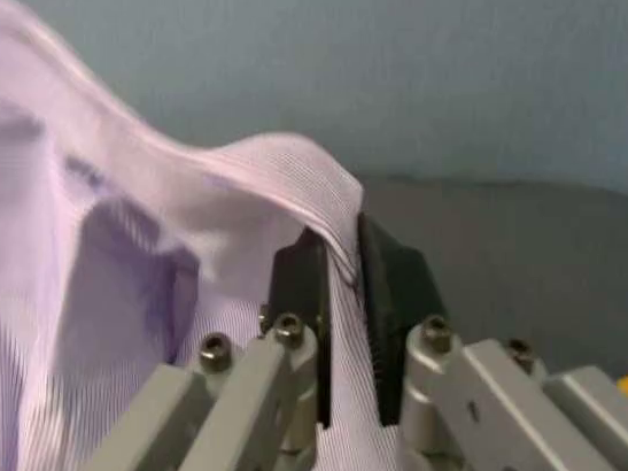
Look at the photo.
From the camera, the spot at x=170, y=49 is more distant than the spot at x=615, y=21 by 3.6 in.
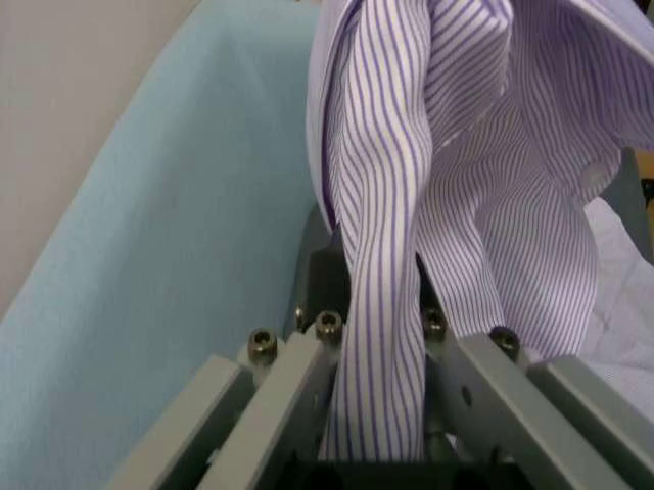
From the camera, the spot at x=226, y=173 is more distant than the spot at x=156, y=86 by 3.8 in.
